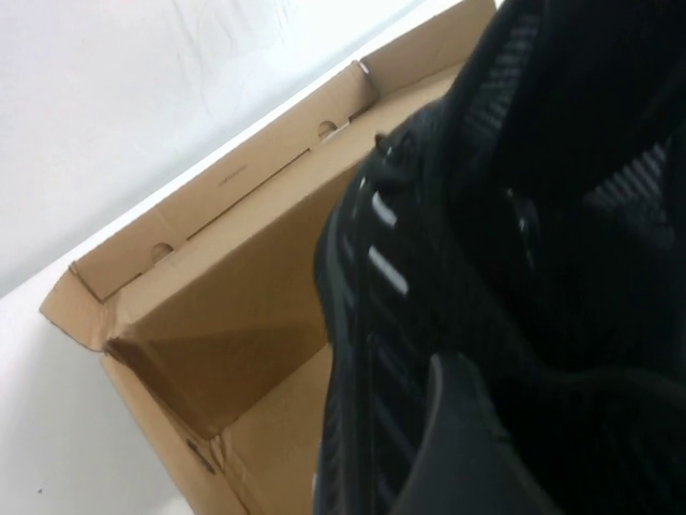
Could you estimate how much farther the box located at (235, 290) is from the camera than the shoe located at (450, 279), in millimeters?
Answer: The gap is 262 mm.
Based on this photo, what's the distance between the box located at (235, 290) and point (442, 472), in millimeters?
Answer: 332 mm or so.
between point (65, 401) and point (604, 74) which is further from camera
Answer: Looks like point (65, 401).
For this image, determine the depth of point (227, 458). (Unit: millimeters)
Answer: Somewhere near 432 mm.
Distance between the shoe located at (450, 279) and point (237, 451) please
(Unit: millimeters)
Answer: Straight line: 332 mm.
